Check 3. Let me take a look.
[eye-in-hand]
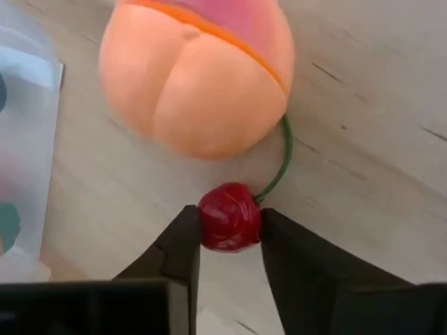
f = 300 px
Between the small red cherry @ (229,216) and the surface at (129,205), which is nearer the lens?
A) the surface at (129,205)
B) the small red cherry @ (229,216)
B) the small red cherry @ (229,216)

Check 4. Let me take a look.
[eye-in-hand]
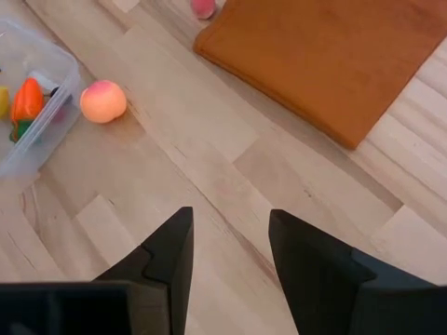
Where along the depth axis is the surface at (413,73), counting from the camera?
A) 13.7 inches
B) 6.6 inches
A) 13.7 inches

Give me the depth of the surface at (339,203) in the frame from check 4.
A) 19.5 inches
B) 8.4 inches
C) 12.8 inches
C) 12.8 inches

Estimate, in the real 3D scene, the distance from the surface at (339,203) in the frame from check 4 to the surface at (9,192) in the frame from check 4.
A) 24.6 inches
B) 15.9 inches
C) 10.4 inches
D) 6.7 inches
B) 15.9 inches

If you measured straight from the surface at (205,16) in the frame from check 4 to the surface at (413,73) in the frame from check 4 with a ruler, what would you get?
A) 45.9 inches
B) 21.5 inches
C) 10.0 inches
C) 10.0 inches

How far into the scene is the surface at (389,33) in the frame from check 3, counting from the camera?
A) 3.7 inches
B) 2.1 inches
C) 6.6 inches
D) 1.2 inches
A) 3.7 inches

